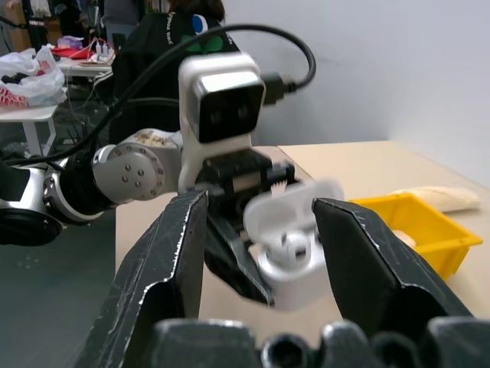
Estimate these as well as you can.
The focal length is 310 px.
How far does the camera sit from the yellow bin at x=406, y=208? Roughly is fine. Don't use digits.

seventeen inches

